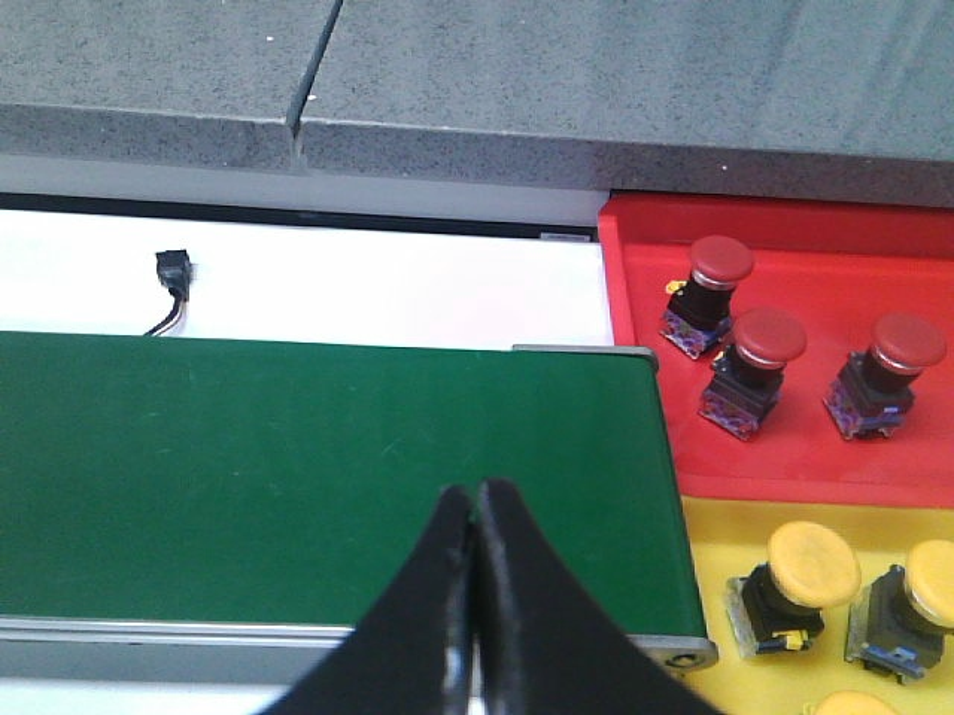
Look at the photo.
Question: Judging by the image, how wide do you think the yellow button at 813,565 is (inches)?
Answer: approx. 1.4 in

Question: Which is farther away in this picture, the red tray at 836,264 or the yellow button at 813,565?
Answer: the red tray

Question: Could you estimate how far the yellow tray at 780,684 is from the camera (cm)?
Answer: approx. 34.5 cm

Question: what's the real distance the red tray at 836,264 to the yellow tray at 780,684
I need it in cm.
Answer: approx. 32.1 cm

